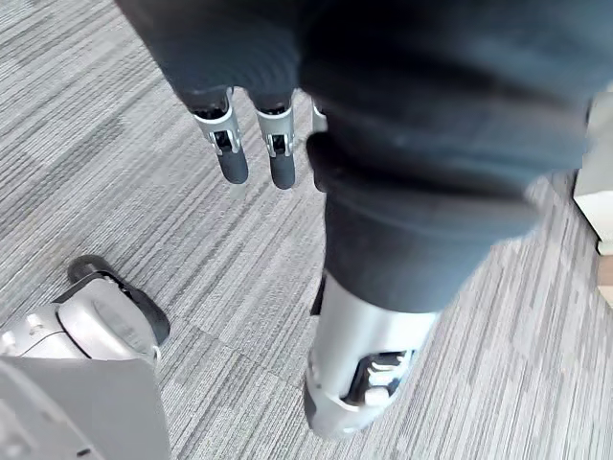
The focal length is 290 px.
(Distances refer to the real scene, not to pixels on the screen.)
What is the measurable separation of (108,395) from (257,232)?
0.429 metres

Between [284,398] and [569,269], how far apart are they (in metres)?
1.398

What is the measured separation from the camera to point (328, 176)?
57mm

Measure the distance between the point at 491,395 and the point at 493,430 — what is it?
10.6cm

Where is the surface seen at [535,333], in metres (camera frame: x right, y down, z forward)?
(0.841, 0.355, 1.107)

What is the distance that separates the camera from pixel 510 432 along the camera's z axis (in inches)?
37.69

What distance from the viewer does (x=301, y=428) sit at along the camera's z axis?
1.977 ft

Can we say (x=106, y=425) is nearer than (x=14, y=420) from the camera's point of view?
No

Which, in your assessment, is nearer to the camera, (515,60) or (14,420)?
(515,60)

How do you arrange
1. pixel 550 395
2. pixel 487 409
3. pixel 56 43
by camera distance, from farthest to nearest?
1. pixel 550 395
2. pixel 487 409
3. pixel 56 43

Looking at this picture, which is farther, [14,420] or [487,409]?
[487,409]

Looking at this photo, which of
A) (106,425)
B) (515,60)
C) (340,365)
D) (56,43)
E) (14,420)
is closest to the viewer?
(515,60)

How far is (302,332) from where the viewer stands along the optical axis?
0.628 meters

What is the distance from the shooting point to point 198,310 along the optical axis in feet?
1.780

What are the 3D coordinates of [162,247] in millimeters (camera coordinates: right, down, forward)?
(-277, 15, 530)

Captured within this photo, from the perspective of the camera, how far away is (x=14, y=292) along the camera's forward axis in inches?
16.88

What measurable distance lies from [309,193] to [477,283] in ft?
2.183

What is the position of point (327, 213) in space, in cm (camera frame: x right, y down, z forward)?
(0.3, -0.6, 6.2)

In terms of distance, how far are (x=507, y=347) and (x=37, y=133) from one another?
1.344 m

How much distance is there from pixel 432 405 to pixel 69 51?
112.3 cm

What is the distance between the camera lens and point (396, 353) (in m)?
0.080

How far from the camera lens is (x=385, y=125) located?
4.7 cm

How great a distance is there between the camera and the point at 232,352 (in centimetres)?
55.9
